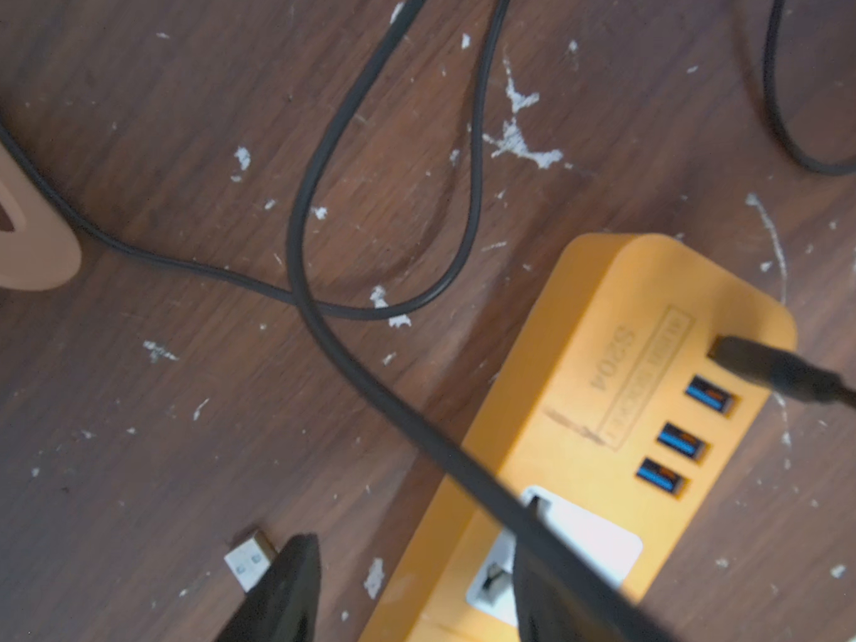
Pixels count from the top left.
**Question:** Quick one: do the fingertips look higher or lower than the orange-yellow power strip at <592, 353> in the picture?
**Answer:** lower

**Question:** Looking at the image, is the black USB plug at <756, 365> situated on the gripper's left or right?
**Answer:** right

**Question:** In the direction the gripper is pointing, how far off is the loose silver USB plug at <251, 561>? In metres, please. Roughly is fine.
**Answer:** 0.02 m

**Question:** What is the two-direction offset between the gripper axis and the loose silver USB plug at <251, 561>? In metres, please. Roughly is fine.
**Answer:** left by 0.05 m, down by 0.04 m

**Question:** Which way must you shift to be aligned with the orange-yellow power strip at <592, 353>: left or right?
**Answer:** right

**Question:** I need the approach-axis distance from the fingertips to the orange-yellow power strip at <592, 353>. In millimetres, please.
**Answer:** 25 mm

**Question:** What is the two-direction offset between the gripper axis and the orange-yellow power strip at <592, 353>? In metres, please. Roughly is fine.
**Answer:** right by 0.04 m, up by 0.03 m

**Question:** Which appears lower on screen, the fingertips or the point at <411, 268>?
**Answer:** the fingertips

